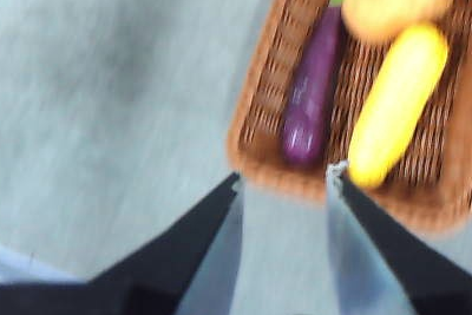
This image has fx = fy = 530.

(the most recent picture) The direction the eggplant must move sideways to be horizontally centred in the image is left.
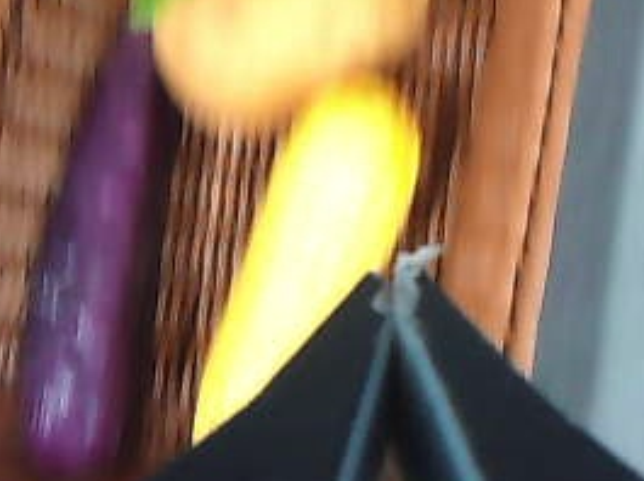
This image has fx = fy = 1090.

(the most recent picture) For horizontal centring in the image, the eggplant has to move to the right.
